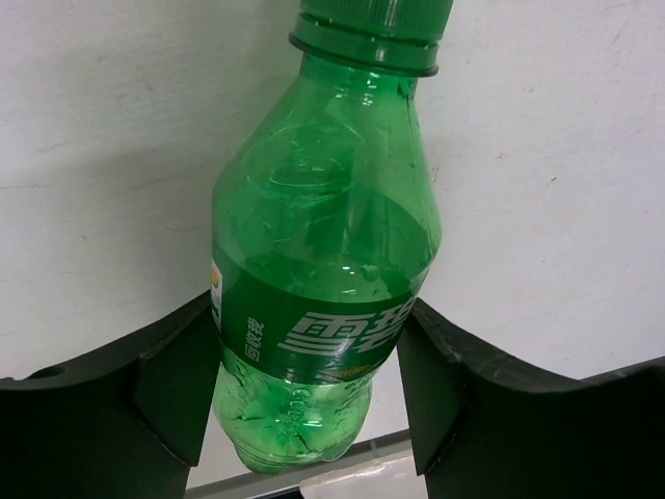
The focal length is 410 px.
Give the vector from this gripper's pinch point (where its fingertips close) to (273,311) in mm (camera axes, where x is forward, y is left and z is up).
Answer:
(-51, 7, 3)

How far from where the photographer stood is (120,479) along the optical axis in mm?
77

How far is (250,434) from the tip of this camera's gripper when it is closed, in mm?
50

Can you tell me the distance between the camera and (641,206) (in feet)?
0.595

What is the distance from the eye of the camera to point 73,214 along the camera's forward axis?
12.6 cm

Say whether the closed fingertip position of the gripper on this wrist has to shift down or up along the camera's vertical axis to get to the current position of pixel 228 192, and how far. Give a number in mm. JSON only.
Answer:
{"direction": "up", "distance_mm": 31}

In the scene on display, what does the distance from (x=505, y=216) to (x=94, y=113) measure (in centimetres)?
15.0

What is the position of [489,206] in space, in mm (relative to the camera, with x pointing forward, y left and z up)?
(162, -66, 19)

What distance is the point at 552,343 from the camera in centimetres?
24.5

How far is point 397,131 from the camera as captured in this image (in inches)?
3.57

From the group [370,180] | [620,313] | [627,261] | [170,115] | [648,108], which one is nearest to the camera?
[370,180]

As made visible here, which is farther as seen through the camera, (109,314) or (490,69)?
(109,314)

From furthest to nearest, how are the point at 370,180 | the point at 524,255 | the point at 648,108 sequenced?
1. the point at 524,255
2. the point at 648,108
3. the point at 370,180

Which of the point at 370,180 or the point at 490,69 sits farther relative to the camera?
the point at 490,69

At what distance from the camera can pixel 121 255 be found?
140mm

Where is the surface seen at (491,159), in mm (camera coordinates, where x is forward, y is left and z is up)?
(147, -61, 34)

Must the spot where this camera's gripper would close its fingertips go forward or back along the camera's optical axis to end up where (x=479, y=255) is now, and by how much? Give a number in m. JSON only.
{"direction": "forward", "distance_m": 0.030}

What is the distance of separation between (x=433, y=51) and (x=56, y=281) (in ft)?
0.457

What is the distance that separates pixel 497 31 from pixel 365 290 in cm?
8.6

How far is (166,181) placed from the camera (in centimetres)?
12.6

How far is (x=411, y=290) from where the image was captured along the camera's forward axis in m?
0.105

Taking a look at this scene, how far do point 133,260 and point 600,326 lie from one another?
0.849 ft

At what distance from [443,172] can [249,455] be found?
0.399 feet

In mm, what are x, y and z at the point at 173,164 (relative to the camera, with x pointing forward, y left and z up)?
(123, 46, 27)

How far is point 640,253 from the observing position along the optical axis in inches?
8.03

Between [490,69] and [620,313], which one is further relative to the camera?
[620,313]

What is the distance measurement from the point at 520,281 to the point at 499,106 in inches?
3.81
